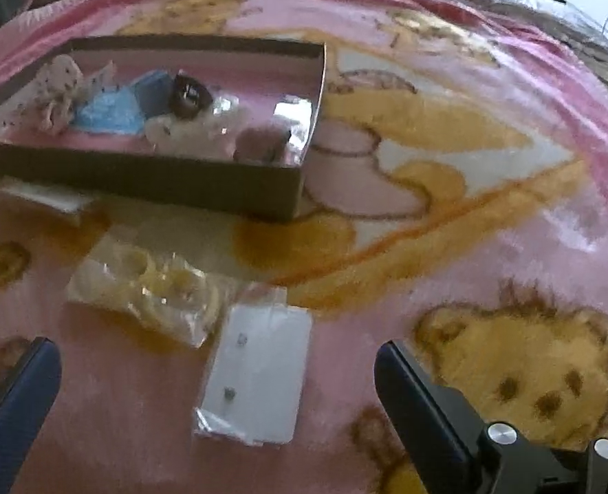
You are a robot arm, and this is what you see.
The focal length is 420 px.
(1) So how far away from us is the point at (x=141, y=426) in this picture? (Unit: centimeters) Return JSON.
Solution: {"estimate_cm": 16.2}
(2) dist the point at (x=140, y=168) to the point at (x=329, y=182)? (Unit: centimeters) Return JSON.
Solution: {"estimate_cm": 13.1}
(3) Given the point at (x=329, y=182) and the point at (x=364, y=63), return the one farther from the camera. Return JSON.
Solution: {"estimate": "point at (x=364, y=63)"}
